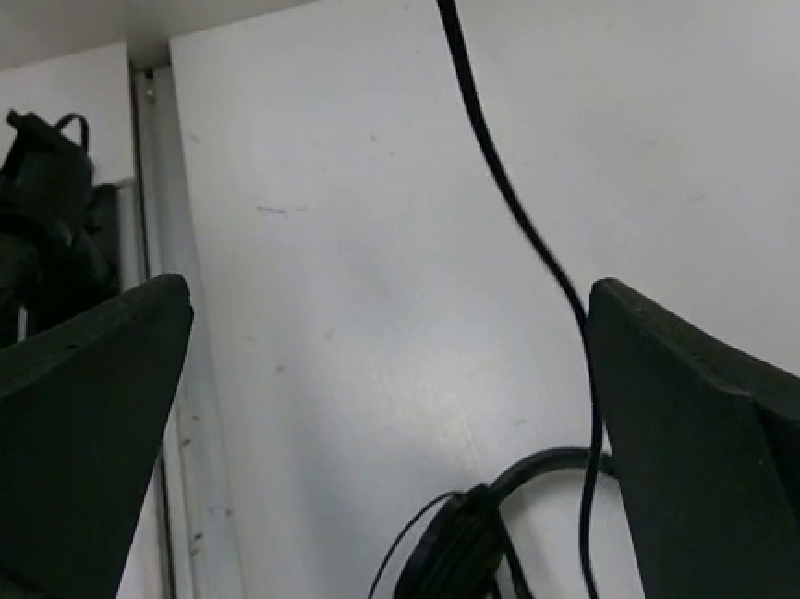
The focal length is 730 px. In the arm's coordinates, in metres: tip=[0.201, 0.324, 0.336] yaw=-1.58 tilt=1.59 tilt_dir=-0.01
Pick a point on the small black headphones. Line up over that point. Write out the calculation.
Small black headphones: at (448, 574)
Going straight down, the gripper lands at: (443, 594)
Gap right in the image ~ 0.003 m
Gap up in the image ~ 0.008 m
Image right, in the arm's axes = (cos(yaw), sin(yaw)) = (cos(-1.58), sin(-1.58)) = (-0.009, -1.000)
Image up, in the arm's axes = (-sin(yaw), cos(yaw)) = (1.000, -0.009)
Move = gap right * image right + gap up * image up = 0.003 * (-0.009, -1.000) + 0.008 * (1.000, -0.009) = (0.008, -0.003) m
New position = tip + move = (0.201, 0.324) + (0.008, -0.003) = (0.209, 0.321) m
Length of the move = sqrt(0.008**2 + (-0.003)**2) = 0.009 m
Lined up already (within 0.02 m)? 0.009 < 0.02, so yes
